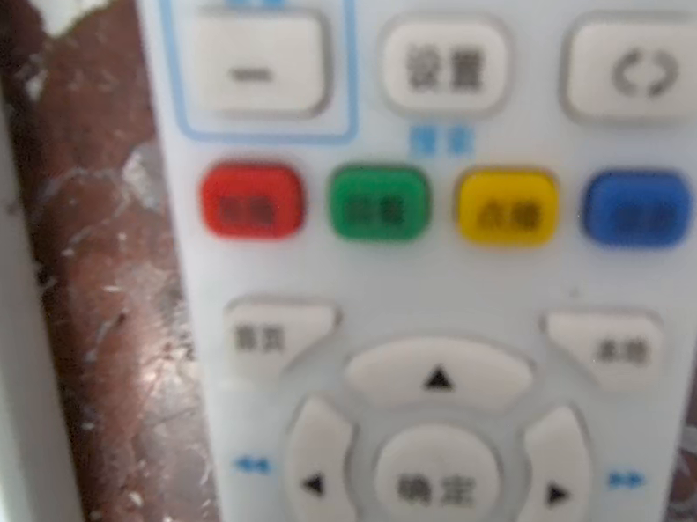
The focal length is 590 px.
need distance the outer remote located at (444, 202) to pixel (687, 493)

approximately 7.0 centimetres

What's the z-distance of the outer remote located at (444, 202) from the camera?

approximately 5.1 centimetres

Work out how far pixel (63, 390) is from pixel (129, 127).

approximately 4.5 centimetres

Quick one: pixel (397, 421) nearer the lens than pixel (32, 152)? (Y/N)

Y

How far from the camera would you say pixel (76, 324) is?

approximately 10.0 centimetres

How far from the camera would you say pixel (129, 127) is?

approximately 8.6 centimetres

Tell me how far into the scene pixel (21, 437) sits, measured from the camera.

approximately 9.0 centimetres

